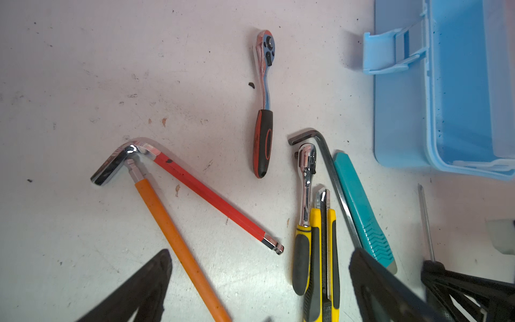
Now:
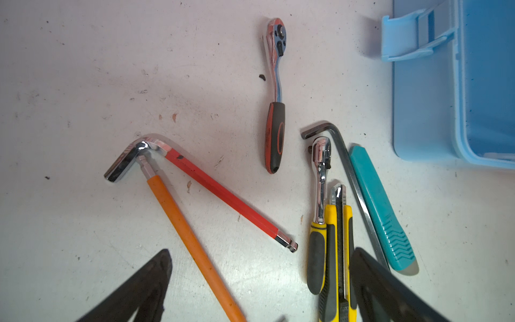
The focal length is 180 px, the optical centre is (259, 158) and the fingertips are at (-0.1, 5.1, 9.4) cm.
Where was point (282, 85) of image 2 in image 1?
[271, 94]
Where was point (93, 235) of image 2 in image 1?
[77, 240]
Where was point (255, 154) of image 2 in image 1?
[244, 159]
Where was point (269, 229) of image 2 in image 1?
[256, 232]
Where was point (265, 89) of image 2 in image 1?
[254, 96]
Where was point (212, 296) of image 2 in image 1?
[199, 299]
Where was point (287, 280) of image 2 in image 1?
[274, 282]
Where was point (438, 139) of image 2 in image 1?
[412, 147]
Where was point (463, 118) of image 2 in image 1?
[434, 129]
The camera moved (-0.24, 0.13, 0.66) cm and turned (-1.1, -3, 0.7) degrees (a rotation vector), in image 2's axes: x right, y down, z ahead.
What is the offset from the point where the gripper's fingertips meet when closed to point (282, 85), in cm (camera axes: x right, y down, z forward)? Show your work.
Match in image 1: (271, 94)
Lens distortion: small
Without the rotation = (271, 94) rotated by (1.1, 3, -0.7) degrees = (280, 90)
Shift in y = 90 − 85 = 5 px, too small to triangulate
Depth by eye ≈ 20.5 cm
Right of the camera ≈ 2.7 cm
Down from the camera ≈ -7.7 cm
Offset = (right, down, depth) − fingertips = (2.7, -7.7, 20.5) − (-0.1, 5.1, 9.4) = (2.8, -12.8, 11.1) cm
Between the fingers? no
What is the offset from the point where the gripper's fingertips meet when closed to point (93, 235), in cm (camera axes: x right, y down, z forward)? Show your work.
Match in image 1: (77, 240)
Lens distortion: small
Without the rotation = (77, 240) rotated by (1.1, 3, -0.7) degrees = (97, 234)
Shift in x = 97 − 93 = 4 px, too small to triangulate
Depth by eye ≈ 15.2 cm
Right of the camera ≈ -14.1 cm
Down from the camera ≈ 6.2 cm
Offset = (right, down, depth) − fingertips = (-14.1, 6.2, 15.2) − (-0.1, 5.1, 9.4) = (-14.0, 1.1, 5.8) cm
Between the fingers? no
